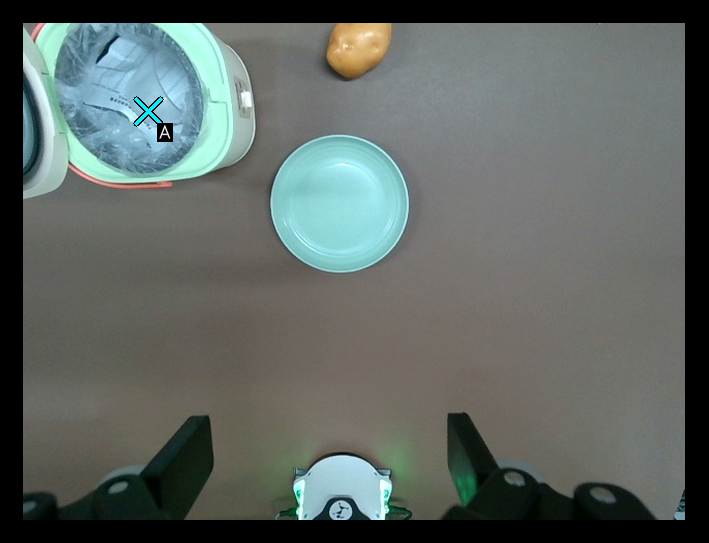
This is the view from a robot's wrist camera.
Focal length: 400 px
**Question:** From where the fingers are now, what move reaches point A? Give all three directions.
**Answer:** 0.199 metres to the left, 0.180 metres up and 0.257 metres forward, relative to the hand.

